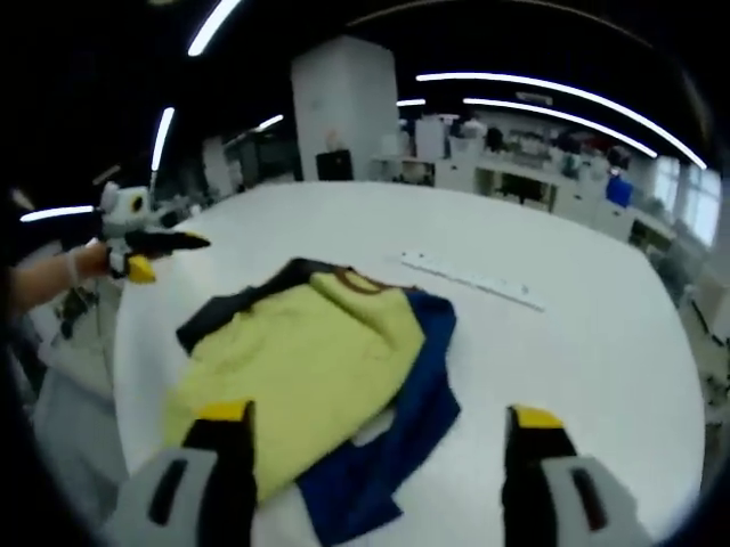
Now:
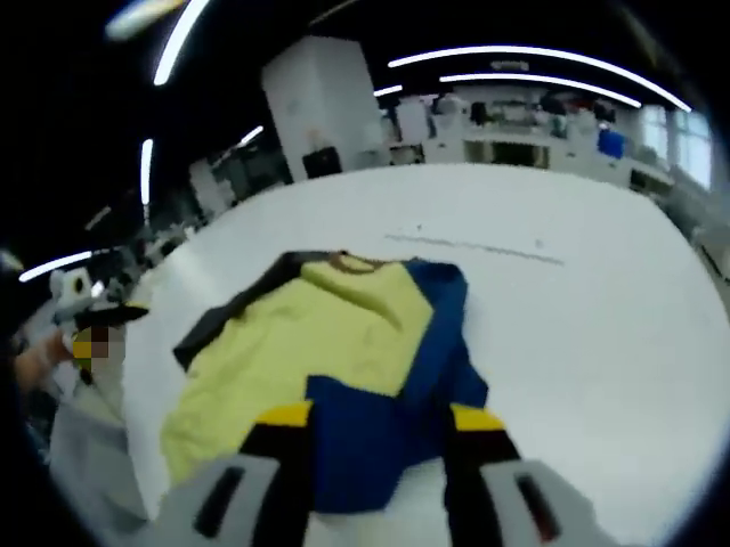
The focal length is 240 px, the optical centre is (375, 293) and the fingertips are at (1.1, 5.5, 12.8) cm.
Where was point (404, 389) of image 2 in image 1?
[395, 402]
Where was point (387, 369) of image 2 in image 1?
[379, 384]
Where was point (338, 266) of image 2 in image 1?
[344, 281]
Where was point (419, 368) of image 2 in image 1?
[408, 387]
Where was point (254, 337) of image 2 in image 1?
[261, 334]
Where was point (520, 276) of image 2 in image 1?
[504, 318]
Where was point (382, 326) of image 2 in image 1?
[379, 345]
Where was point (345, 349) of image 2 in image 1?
[344, 360]
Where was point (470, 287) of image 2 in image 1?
[459, 322]
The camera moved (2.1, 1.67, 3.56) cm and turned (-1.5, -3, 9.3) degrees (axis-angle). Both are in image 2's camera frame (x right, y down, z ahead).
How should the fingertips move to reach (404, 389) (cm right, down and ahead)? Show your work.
In image 1: (395, 402)
Lens distortion: too large to triangulate
Estimated depth ≈ 15.0 cm
Right of the camera ≈ 1.9 cm
Down from the camera ≈ 6.4 cm
From the fingertips = (right, down, depth) - fingertips = (1.9, 6.4, 15.0) - (1.1, 5.5, 12.8) = (0.8, 0.9, 2.2) cm
Between the fingers? no
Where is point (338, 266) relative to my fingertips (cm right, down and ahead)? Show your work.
In image 1: (344, 281)
Lens distortion: small
Without the rotation = (344, 281) rotated by (1.5, 3, -9.3) degrees = (355, 279)
Parallax in x = 355 - 338 = 17 px
Pixels from centre = 355 - 375 = -20 px
Depth = (focal length × move right - pixels from centre × move ahead) / parallax = (240 × 2.1 - (-20) × 3.56) / 17 = (504 - (-71.2)) / 17 = 575.2 / 17 = 33.8 cm
Right of the camera ≈ -5.4 cm
Down from the camera ≈ -3.9 cm
From the fingertips = (right, down, depth) - fingertips = (-5.4, -3.9, 33.8) - (1.1, 5.5, 12.8) = (-6.5, -9.4, 21.0) cm
Between the fingers? no
